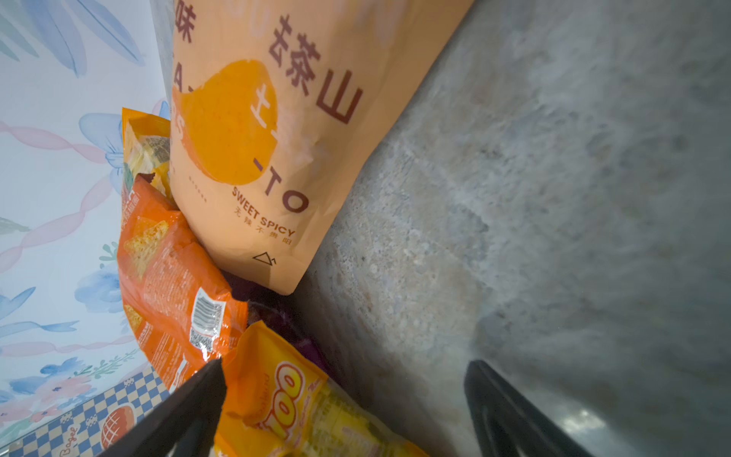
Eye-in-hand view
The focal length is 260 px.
which of the point at (109, 366) and the point at (485, 396) does the camera see from farther away
Answer: The point at (109, 366) sits farther back.
What is the depth value of the point at (528, 84)?
Answer: About 2.6 in.
Need the closer of the point at (623, 337) and the point at (67, 392) to the camera.
Answer: It looks like the point at (623, 337) is nearer.
the depth at the point at (320, 236)?
Answer: About 5.4 in.
Judge whether the point at (466, 56) lies more than 1.4 in away from the camera.
Answer: yes
